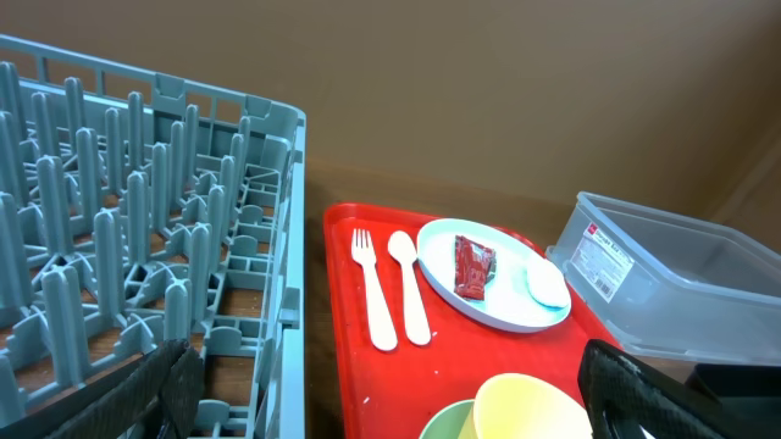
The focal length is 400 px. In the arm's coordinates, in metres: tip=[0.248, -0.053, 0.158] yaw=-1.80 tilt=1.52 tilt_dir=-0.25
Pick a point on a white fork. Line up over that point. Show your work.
White fork: pixel (378, 315)
Going straight down, the gripper lands: below the picture
Gap right in the picture: about 0.039 m
Gap up in the picture: about 0.196 m
Picture right, in the arm's axes = (cos(yaw), sin(yaw)) = (cos(-1.80), sin(-1.80)) = (-0.227, -0.974)
Picture up, in the arm's axes = (-sin(yaw), cos(yaw)) = (0.974, -0.227)
Move = gap right * picture right + gap up * picture up = 0.039 * (-0.227, -0.974) + 0.196 * (0.974, -0.227) = (0.182, -0.082) m
New position = tip + move = (0.248, -0.053) + (0.182, -0.082) = (0.430, -0.135) m
Length of the move = sqrt(0.182^2 + (-0.082)^2) = 0.200 m
Lined up before the move (within 0.02 m)? 0.200 >= 0.02, so no
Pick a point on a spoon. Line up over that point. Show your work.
Spoon: pixel (403, 250)
Going straight down, the gripper lands: below the picture
Gap right in the picture: about 0.062 m
Gap up in the picture: about 0.297 m
Picture right, in the arm's axes = (cos(yaw), sin(yaw)) = (cos(-1.80), sin(-1.80)) = (-0.227, -0.974)
Picture up, in the arm's axes = (-sin(yaw), cos(yaw)) = (0.974, -0.227)
Move = gap right * picture right + gap up * picture up = 0.062 * (-0.227, -0.974) + 0.297 * (0.974, -0.227) = (0.275, -0.128) m
New position = tip + move = (0.248, -0.053) + (0.275, -0.128) = (0.523, -0.181) m
Length of the move = sqrt(0.275^2 + (-0.128)^2) = 0.303 m
Lined up before the move (within 0.02 m)? 0.303 >= 0.02, so no
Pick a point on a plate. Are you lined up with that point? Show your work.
Plate: pixel (508, 311)
Going straight down, the gripper lands: below the picture
Gap right in the picture: about 0.179 m
Gap up in the picture: about 0.246 m
Picture right, in the arm's axes = (cos(yaw), sin(yaw)) = (cos(-1.80), sin(-1.80)) = (-0.227, -0.974)
Picture up, in the arm's axes = (-sin(yaw), cos(yaw)) = (0.974, -0.227)
Move = gap right * picture right + gap up * picture up = 0.179 * (-0.227, -0.974) + 0.246 * (0.974, -0.227) = (0.199, -0.230) m
New position = tip + move = (0.248, -0.053) + (0.199, -0.230) = (0.447, -0.283) m
Length of the move = sqrt(0.199^2 + (-0.230)^2) = 0.304 m
Lined up (within 0.02 m)? 0.304 >= 0.02, so no
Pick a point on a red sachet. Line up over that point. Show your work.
Red sachet: pixel (476, 256)
Going straight down, the gripper lands: below the picture
Gap right in the picture: about 0.152 m
Gap up in the picture: about 0.320 m
Picture right, in the arm's axes = (cos(yaw), sin(yaw)) = (cos(-1.80), sin(-1.80)) = (-0.227, -0.974)
Picture up, in the arm's axes = (-sin(yaw), cos(yaw)) = (0.974, -0.227)
Move = gap right * picture right + gap up * picture up = 0.152 * (-0.227, -0.974) + 0.320 * (0.974, -0.227) = (0.277, -0.221) m
New position = tip + move = (0.248, -0.053) + (0.277, -0.221) = (0.525, -0.274) m
Length of the move = sqrt(0.277^2 + (-0.221)^2) = 0.354 m
Lined up before the move (within 0.02 m)? 0.354 >= 0.02, so no
